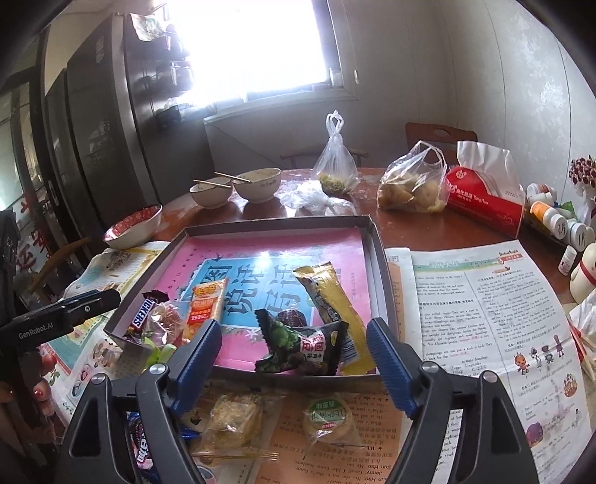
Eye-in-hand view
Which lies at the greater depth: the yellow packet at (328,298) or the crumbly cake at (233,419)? the yellow packet
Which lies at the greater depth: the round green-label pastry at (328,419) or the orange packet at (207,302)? the orange packet
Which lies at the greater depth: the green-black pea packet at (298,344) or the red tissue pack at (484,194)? the red tissue pack
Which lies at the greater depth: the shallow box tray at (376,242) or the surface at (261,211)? the surface at (261,211)
